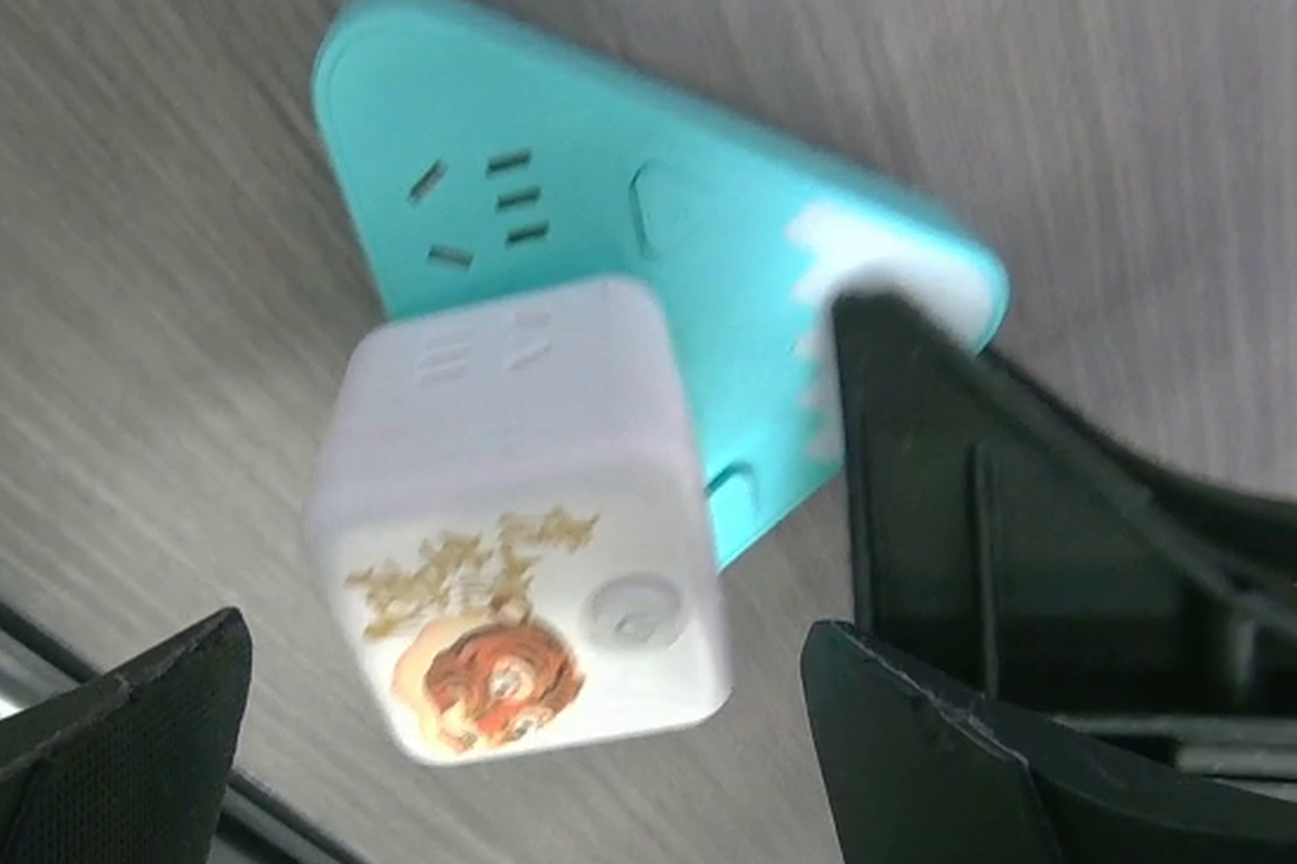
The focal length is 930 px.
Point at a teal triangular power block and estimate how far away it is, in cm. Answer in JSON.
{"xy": [509, 161], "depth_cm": 15.5}
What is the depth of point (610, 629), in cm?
13.5
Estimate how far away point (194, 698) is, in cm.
12.7
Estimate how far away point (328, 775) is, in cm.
26.5
